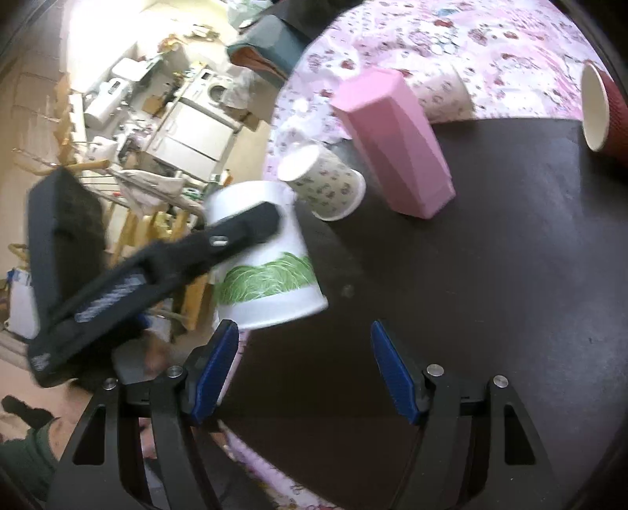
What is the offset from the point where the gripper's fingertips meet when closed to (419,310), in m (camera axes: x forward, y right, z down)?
(0.041, 0.089, 0.002)

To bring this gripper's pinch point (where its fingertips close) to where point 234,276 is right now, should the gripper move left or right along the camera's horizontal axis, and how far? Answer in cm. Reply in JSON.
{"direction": "left", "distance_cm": 3.7}

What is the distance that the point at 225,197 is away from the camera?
0.436ft

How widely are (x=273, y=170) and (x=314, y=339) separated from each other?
303mm

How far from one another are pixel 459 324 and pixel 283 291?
129 millimetres

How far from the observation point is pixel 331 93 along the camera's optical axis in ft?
1.145

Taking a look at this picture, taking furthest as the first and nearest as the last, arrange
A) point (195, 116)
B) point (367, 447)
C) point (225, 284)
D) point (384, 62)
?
point (195, 116) > point (384, 62) > point (367, 447) > point (225, 284)

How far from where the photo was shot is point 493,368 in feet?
0.379

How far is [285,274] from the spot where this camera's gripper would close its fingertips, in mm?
32

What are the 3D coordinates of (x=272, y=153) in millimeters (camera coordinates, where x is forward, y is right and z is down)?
(414, -59, -198)

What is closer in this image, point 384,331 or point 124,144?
point 384,331

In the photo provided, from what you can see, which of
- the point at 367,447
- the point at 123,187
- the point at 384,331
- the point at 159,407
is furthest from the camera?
the point at 123,187

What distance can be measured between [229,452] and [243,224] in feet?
0.904

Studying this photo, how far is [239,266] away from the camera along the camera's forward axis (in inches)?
4.86

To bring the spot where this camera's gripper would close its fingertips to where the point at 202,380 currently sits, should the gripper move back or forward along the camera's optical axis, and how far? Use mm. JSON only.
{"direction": "back", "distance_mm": 61}

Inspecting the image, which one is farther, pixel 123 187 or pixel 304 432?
pixel 123 187

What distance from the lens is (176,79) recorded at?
204.4 cm

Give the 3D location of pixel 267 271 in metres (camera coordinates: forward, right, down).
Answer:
(0.123, -0.019, 0.006)

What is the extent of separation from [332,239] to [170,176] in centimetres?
242.0

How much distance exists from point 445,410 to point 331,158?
216 millimetres

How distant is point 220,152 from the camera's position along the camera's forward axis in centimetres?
234.4

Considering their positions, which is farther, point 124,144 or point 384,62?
point 124,144

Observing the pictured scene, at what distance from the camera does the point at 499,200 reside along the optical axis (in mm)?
146

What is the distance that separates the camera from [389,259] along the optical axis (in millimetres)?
203

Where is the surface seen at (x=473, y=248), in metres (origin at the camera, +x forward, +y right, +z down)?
(0.155, 0.132, -0.009)

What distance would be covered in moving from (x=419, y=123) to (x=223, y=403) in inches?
13.42

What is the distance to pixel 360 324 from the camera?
0.653ft
